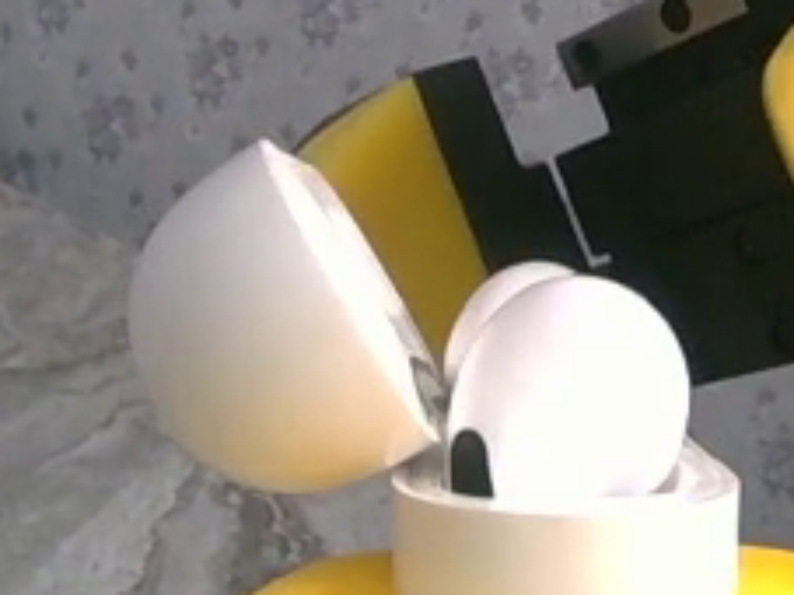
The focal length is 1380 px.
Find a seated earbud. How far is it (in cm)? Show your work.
Position in the image: (571, 383)
Opposite edges: (452, 392), (687, 392)
Apparent span = 687 - 452 = 235 px
Real span ~ 1.3 cm
Distance from the camera = focal length * real span / apparent span = 1380 * 1.3 / 235 = 7.6 cm
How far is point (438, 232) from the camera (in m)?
0.204
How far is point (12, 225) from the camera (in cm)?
77.8
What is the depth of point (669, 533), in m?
0.072
